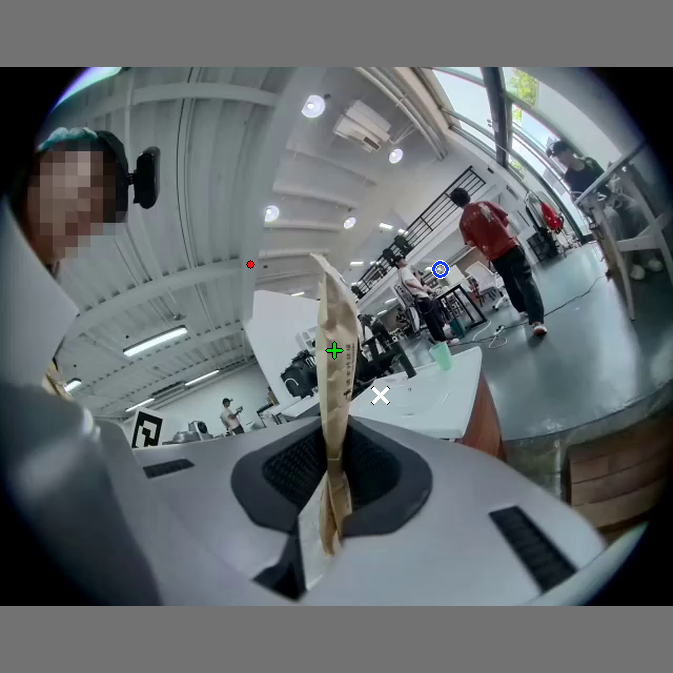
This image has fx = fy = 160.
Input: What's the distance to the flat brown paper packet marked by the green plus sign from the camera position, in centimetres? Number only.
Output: 7
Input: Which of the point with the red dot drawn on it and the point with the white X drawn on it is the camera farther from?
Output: point with the red dot drawn on it
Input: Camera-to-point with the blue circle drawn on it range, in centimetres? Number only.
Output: 628
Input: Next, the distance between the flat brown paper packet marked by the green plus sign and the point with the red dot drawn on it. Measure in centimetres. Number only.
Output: 230
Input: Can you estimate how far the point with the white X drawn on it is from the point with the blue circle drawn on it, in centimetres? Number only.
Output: 792
